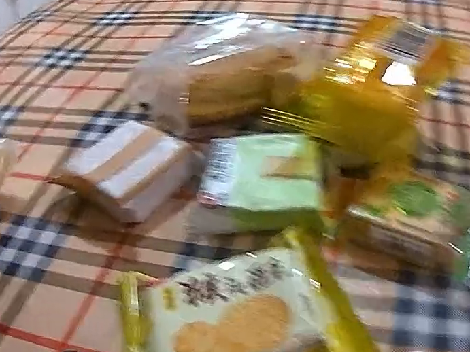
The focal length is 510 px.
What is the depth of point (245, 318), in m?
0.171
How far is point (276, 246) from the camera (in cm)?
19.8
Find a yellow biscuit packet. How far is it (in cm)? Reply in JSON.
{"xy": [252, 327], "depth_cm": 16.8}
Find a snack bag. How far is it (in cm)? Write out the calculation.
Pixel: (259, 183)
Edge pixels: (200, 184), (321, 181)
Apparent size = sqrt((321 - 200)**2 + (184 - 181)**2) = 121 px
Physical size ~ 5.4 cm
Distance from the camera = focal length * physical size / apparent size = 510 * 5.4 / 121 = 22.8 cm
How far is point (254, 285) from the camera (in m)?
0.181
